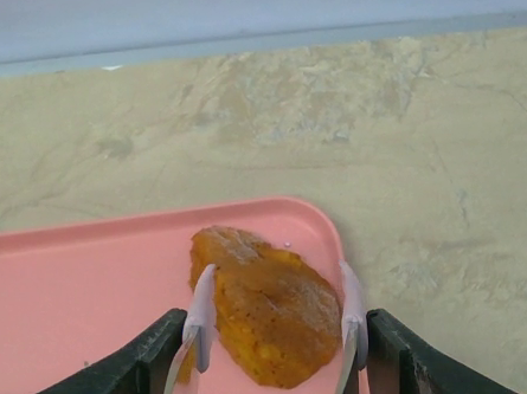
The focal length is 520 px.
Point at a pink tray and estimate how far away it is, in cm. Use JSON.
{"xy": [49, 295], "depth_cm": 27.9}
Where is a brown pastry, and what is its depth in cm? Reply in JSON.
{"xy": [275, 297], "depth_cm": 24.8}
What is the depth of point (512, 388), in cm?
25.4
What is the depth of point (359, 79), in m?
0.336
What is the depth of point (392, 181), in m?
0.304
